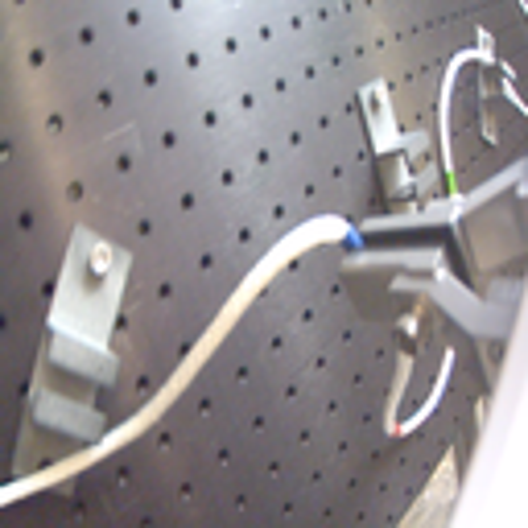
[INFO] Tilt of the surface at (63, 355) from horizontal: 1°
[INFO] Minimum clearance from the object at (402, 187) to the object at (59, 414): 16.3 cm
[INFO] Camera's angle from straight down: 34°
